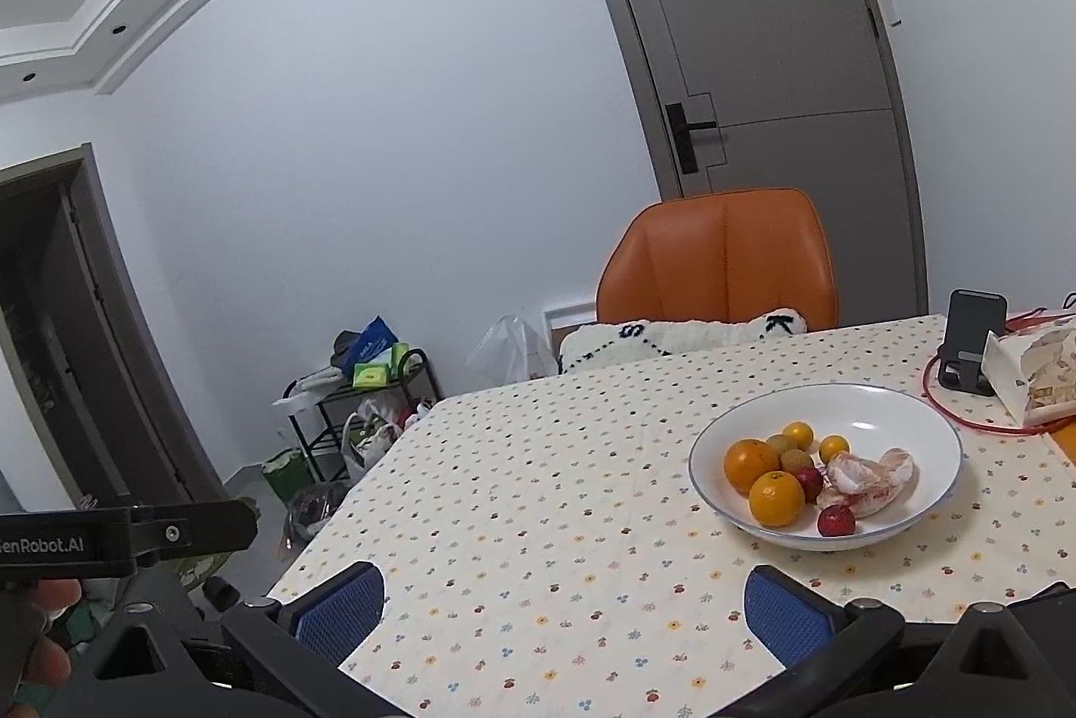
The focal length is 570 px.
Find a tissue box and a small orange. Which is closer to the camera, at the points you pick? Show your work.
Tissue box: pixel (1038, 368), depth ≈ 33.4 cm
Small orange: pixel (748, 457), depth ≈ 39.5 cm
Depths: 33.4 < 39.5
Closer: tissue box
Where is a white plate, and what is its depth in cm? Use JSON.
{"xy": [878, 419], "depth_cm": 41.5}
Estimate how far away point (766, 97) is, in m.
1.49
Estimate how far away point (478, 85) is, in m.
1.66
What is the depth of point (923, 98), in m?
1.21
